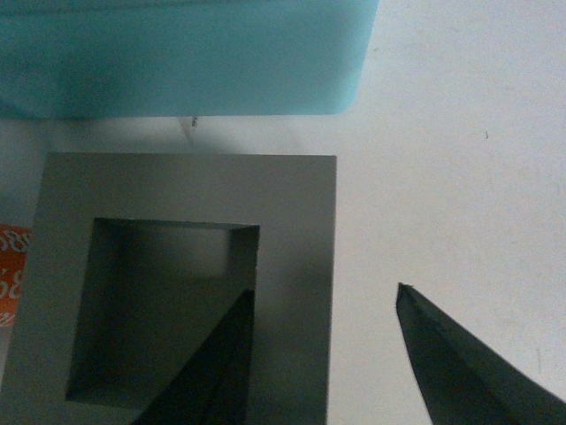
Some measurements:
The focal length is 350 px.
### distance from camera to the spot at pixel (111, 346)? Roughly is fine.
11 cm

### distance from camera to the spot at pixel (240, 19)? Roughly is fine.
11 cm

### distance from camera to the spot at pixel (401, 198)? Roughly is fine.
17 cm

### distance from camera to the spot at pixel (68, 304)? Roughly is fine.
10 cm

### distance from camera to the spot at pixel (218, 222)? Roughly is fine.
10 cm

### distance from camera to the spot at pixel (464, 214)? Roughly is fine.
17 cm

### What's the camera depth reading for the spot at pixel (118, 351)? Roughly is fine.
11 cm

### What's the length of the vector from the spot at pixel (464, 214) to the spot at pixel (68, 304)? Roughly is fine.
16 cm

